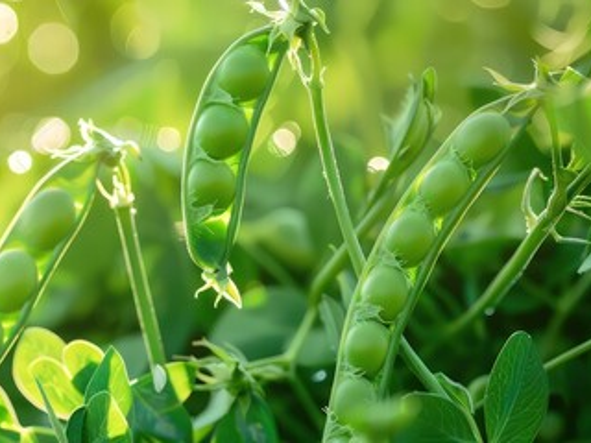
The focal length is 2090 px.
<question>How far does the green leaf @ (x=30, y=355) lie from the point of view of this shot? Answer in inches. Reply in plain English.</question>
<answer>From where the picture was taken, the green leaf @ (x=30, y=355) is about 21.6 inches away.</answer>
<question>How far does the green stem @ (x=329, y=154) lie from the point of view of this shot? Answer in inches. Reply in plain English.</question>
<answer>From where the picture was taken, the green stem @ (x=329, y=154) is about 18.8 inches away.</answer>
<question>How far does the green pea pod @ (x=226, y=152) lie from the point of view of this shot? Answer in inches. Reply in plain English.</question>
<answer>From where the picture was taken, the green pea pod @ (x=226, y=152) is about 19.5 inches away.</answer>
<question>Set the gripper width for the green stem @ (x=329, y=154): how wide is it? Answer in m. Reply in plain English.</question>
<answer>To fit around the green stem @ (x=329, y=154), the fingers should spread 0.003 metres.</answer>
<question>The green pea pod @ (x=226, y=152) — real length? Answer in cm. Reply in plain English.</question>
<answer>The overall length of the green pea pod @ (x=226, y=152) works out to 6.3 centimetres.</answer>
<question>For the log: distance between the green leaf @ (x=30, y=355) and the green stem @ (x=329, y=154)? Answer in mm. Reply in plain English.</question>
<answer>The green stem @ (x=329, y=154) lies at a distance from the green leaf @ (x=30, y=355) of about 112 millimetres.</answer>
